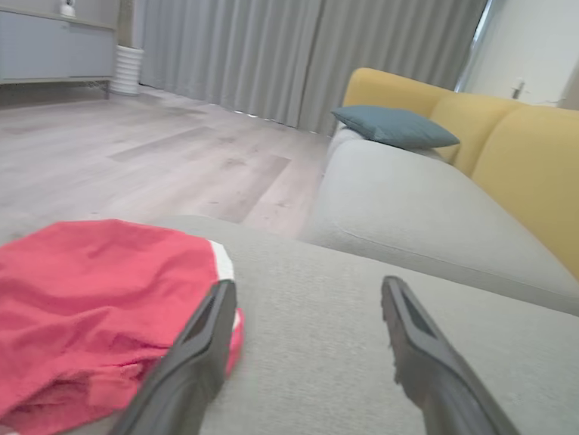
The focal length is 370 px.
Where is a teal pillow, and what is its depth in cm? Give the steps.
Location: (391, 126)
Endpoints: (334, 111), (458, 143)
Size in the image = sqrt((458 - 334)^2 + (143 - 111)^2) = 128 px
Physical size ≈ 63.9 cm
Distance = focal length * physical size / size in the image = 370 * 63.9 / 128 = 184.7 cm
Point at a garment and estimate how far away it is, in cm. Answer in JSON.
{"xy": [25, 355], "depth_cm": 21.9}
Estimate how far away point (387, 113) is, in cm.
184.8
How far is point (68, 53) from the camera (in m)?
2.20
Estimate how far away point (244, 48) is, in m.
3.48
